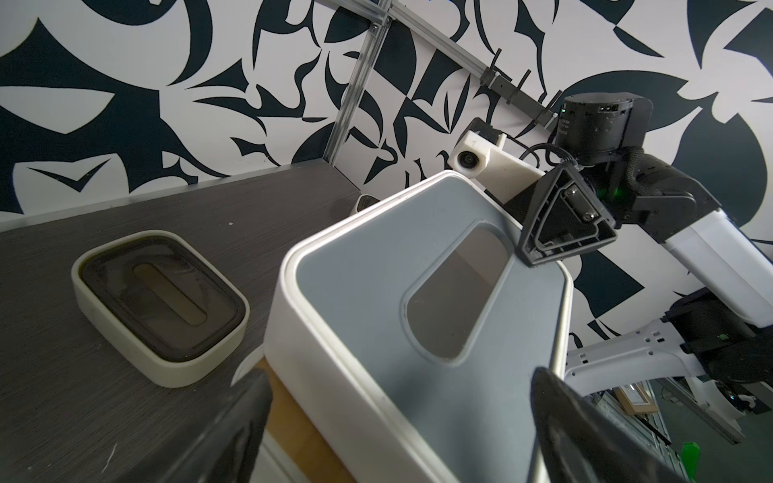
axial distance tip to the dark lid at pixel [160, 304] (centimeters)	20.2
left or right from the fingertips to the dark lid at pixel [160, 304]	left
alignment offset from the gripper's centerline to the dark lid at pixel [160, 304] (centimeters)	left: 29.3 and down: 14.1
